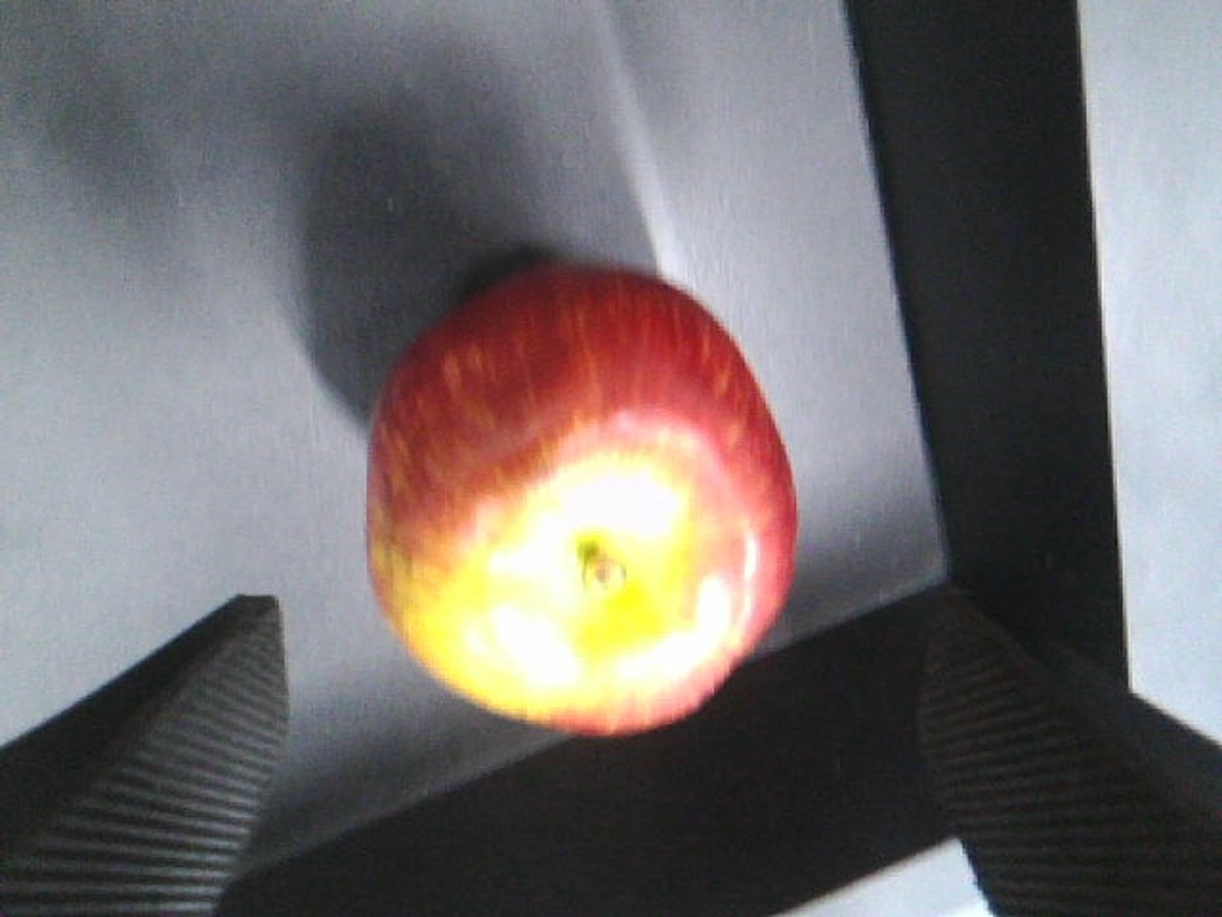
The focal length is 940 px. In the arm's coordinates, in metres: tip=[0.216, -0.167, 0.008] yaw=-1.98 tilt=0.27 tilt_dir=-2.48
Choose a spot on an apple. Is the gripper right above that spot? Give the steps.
Apple: at (583, 507)
Going straight down, the gripper lands at: (581, 588)
Error right in the image ≈ 0.000 m
Error up in the image ≈ 0.012 m
Image right, in the arm's axes = (cos(yaw), sin(yaw)) = (cos(-1.98), sin(-1.98)) = (-0.398, -0.917)
Image up, in the arm's axes = (-sin(yaw), cos(yaw)) = (0.917, -0.398)
Move = error right × image right + error up × image up = 0.000 × (-0.398, -0.917) + 0.012 × (0.917, -0.398) = (0.011, -0.005) m
New position = tip + move = (0.216, -0.167) + (0.011, -0.005) = (0.227, -0.172) m
Length of the move = √(0.011² + (-0.005)²) = 0.012 m
Lined up (within 0.02 m)? 0.012 < 0.02, so yes
